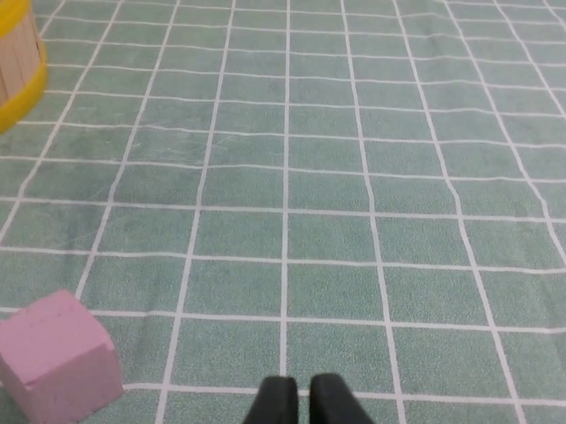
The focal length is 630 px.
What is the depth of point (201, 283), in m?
0.303
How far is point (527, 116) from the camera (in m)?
0.433
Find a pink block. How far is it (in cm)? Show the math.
Pixel: (52, 361)
Edge pixels: (28, 305), (86, 417)
Size in the image = √((86 - 28)² + (417 - 305)²) = 126 px
True size ≈ 4.8 cm
Depth = focal length · true size / size in the image = 630 · 4.8 / 126 = 24.0 cm
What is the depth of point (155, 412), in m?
0.249
